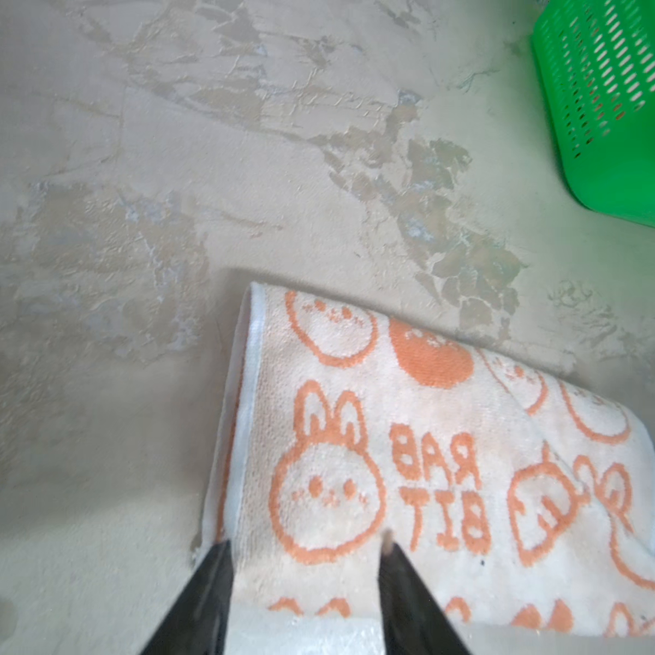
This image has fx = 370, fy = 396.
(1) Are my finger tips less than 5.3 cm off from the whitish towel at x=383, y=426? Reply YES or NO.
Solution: NO
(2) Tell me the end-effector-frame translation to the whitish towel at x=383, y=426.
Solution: The TCP reaches the whitish towel at x=383, y=426 after a tool-frame translation of 0.038 m right, 0.033 m down and 0.071 m forward.
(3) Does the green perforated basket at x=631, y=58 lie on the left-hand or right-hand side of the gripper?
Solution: Right, that's it.
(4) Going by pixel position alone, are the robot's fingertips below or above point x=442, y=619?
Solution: In the picture, the robot's fingertips are above point x=442, y=619.
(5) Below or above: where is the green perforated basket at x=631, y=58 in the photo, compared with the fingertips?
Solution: In the photo, the green perforated basket at x=631, y=58 is above the fingertips.
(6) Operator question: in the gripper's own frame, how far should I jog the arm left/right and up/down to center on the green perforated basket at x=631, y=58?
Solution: It's 0.230 m right and 0.123 m up in the gripper's frame.
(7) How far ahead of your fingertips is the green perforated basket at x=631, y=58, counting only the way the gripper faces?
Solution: 0.239 m in the pointing direction.
